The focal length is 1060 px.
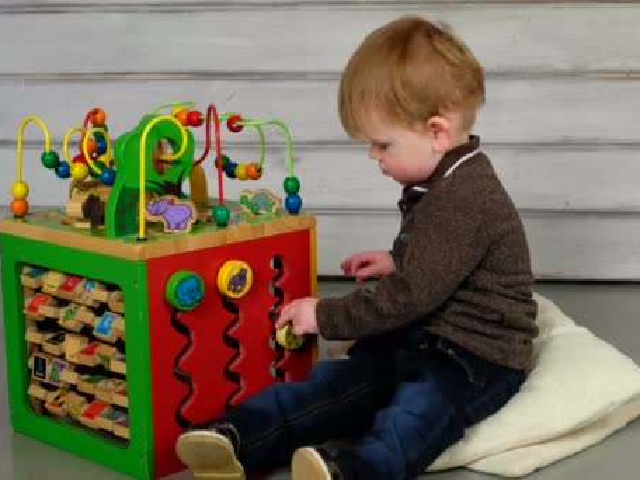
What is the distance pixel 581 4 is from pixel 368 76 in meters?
1.08

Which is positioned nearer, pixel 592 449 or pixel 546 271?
pixel 592 449

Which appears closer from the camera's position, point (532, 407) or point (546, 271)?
point (532, 407)

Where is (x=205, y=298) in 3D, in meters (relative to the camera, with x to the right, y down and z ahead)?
(-0.15, 0.08, 1.41)

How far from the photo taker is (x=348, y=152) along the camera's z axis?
243cm

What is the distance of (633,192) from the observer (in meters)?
2.39

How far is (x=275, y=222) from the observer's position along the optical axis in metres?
1.49

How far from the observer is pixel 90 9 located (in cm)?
243

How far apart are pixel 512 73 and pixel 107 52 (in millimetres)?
923

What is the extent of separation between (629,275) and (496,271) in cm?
110

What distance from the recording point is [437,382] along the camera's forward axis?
4.60ft

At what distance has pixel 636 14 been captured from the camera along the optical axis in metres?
2.31

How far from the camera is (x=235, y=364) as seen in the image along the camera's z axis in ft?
4.81

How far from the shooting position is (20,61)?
2478 millimetres

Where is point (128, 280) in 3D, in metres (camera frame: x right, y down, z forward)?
(-0.24, 0.05, 1.33)

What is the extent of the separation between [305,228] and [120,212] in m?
0.29

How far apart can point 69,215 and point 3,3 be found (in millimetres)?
1171

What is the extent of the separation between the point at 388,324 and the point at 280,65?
112 centimetres

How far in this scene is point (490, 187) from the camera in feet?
4.71

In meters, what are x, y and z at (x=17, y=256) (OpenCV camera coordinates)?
(-0.42, 0.02, 1.49)
